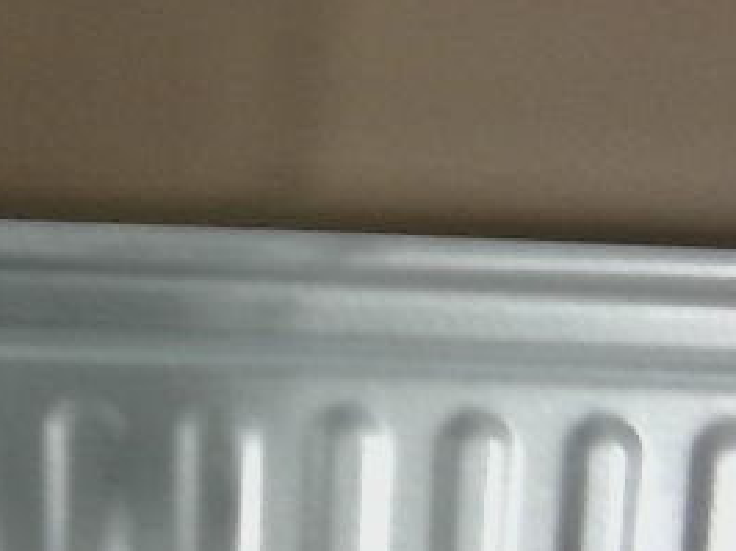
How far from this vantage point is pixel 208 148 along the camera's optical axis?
0.197 meters

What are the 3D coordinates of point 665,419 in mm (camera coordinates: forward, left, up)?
(207, -47, -23)

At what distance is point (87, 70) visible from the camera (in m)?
0.194

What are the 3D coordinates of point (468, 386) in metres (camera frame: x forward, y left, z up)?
(0.203, -0.016, -0.017)

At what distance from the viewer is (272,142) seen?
19.9 cm

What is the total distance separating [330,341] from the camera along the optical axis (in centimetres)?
20.0

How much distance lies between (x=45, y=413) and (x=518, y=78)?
8.9 centimetres

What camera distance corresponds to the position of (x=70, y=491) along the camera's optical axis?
0.645 feet

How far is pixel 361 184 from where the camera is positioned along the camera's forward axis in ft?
0.659

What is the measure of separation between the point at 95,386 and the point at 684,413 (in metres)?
0.093

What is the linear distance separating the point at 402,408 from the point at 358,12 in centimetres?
6.1

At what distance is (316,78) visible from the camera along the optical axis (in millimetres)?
199

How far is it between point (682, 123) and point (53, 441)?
10.9cm

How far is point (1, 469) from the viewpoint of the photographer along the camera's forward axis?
0.640ft

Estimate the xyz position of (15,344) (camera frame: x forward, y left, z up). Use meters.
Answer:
(0.194, 0.054, -0.011)

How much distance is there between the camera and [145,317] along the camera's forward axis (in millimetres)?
196

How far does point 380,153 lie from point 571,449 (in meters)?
0.056

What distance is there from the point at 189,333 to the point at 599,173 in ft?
0.224
